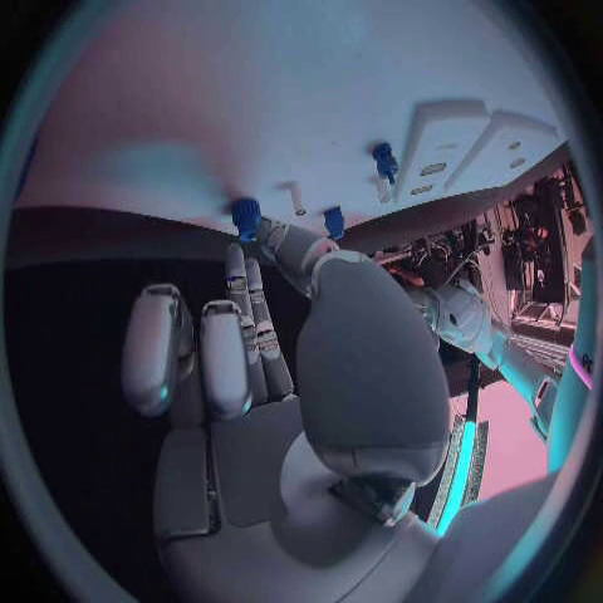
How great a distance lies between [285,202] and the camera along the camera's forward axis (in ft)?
0.439

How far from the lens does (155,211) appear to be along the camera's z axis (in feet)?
0.270

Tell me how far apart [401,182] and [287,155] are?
0.110m

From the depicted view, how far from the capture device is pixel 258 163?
0.084 meters

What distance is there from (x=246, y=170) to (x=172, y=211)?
0.056 metres

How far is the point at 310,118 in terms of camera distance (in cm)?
6.3

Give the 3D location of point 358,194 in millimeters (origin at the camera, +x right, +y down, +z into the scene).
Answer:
(61, -84, 147)

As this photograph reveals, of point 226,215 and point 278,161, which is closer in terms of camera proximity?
point 278,161

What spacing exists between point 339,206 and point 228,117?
0.451 feet

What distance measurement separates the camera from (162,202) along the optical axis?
7.9 centimetres

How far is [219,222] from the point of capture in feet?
0.421

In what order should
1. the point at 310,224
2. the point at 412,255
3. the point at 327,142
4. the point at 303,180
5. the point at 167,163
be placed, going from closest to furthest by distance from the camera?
the point at 167,163 < the point at 327,142 < the point at 303,180 < the point at 310,224 < the point at 412,255

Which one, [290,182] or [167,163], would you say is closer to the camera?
[167,163]

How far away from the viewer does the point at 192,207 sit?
0.098 metres

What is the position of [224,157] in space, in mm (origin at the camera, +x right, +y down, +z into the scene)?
(-37, -59, 71)

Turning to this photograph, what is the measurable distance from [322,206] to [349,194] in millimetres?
29

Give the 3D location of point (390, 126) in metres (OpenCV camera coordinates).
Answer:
(0.054, -0.081, 0.069)

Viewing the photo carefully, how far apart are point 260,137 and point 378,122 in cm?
6.5

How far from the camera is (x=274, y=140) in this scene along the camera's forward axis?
0.071 metres

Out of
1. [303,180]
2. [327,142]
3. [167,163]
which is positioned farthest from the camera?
[303,180]

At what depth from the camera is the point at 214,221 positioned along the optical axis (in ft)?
0.407

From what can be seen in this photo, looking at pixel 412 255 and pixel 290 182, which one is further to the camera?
pixel 412 255
